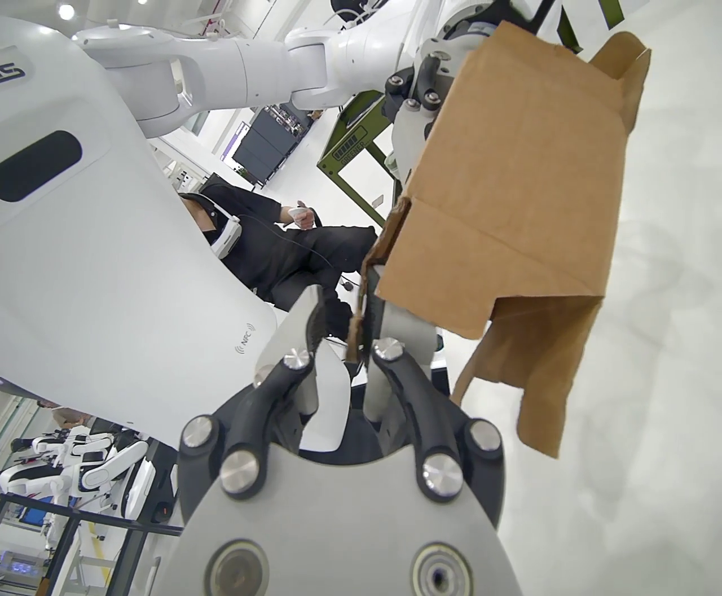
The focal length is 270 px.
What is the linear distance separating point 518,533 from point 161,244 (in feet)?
1.400

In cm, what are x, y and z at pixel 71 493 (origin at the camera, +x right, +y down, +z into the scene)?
(-204.6, 152.7, 183.4)

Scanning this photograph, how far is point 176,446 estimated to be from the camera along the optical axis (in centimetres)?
30.3

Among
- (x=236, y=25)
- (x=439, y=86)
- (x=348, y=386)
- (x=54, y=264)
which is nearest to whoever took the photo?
(x=439, y=86)

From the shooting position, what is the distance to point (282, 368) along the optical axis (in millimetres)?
84

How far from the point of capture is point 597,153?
95mm

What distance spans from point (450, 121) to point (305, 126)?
4.818m

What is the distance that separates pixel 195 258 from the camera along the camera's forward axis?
11.47 inches

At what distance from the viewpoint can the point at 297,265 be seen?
1033 millimetres

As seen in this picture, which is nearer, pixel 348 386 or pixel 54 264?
pixel 54 264

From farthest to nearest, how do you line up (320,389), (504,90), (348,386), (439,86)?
(348,386), (320,389), (439,86), (504,90)

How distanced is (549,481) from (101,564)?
12.855ft

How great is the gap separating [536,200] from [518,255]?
0.89 inches

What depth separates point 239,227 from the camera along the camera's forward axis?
95.2 cm

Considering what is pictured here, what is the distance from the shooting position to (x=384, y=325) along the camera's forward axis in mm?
99

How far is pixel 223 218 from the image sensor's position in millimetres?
961

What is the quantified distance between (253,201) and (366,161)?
1.894 metres

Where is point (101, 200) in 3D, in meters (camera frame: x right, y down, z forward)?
(-0.195, -0.072, 0.208)

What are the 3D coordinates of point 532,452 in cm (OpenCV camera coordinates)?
(18.2, 15.8, 24.7)

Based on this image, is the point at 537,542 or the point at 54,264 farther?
the point at 537,542

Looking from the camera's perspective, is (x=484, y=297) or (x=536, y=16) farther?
(x=536, y=16)

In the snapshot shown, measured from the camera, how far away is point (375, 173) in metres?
2.328
